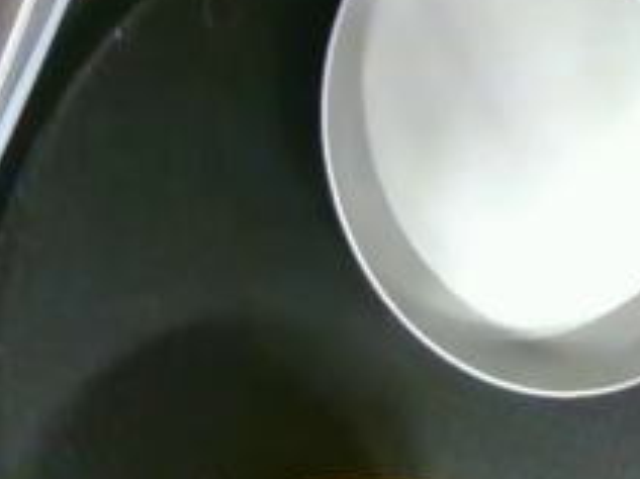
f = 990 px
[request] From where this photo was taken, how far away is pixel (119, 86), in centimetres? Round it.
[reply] 30 centimetres, roughly.
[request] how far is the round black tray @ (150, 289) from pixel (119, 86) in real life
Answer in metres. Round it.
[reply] It's about 0.06 metres.
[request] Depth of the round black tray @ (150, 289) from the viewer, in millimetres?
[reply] The camera is 305 millimetres from the round black tray @ (150, 289).
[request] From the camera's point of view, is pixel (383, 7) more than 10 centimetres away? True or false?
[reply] true
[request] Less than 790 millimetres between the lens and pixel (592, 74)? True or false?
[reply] true
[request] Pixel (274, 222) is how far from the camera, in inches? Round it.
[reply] It's roughly 12 inches from the lens.
